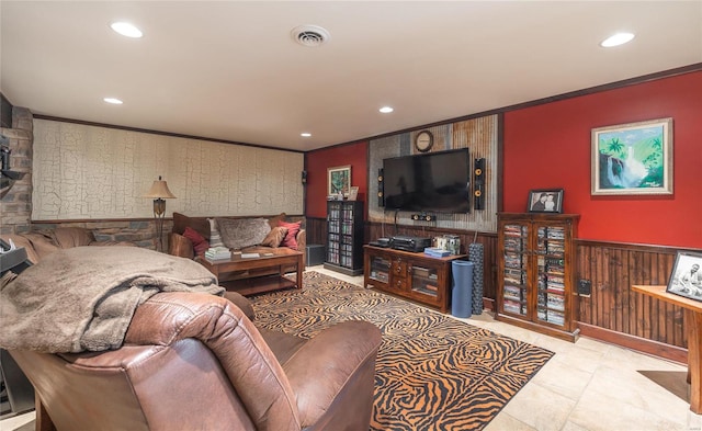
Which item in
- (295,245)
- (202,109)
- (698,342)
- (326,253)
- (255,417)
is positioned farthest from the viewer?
(326,253)

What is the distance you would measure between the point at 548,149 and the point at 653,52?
3.51 ft

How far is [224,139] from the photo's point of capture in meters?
5.39

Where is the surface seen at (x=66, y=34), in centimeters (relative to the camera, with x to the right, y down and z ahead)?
(-187, -119, 204)

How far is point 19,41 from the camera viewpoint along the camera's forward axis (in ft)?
6.98

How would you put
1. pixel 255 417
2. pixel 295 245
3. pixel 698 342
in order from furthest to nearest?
1. pixel 295 245
2. pixel 698 342
3. pixel 255 417

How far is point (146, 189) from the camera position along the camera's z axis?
15.6 feet

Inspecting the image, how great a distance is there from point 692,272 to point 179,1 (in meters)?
3.55

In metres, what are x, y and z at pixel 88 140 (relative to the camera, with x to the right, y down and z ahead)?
(-3.62, -1.03, 4.29)

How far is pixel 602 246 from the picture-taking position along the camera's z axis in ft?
9.25

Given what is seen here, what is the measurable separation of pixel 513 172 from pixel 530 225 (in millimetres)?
700

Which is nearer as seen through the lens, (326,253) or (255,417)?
(255,417)

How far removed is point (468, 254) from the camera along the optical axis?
3572 mm

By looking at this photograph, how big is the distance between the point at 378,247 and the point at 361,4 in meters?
3.04

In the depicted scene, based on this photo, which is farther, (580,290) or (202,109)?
(202,109)

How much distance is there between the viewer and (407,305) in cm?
371

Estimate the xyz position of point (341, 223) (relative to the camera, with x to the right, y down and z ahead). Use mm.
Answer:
(-161, 132, 5371)

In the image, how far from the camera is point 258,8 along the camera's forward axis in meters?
1.75

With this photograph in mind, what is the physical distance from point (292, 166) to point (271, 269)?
8.23 feet

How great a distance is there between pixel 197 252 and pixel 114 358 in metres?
3.97

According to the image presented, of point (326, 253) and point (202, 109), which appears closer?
point (202, 109)

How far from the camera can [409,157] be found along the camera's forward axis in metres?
4.35

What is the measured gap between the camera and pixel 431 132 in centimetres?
421
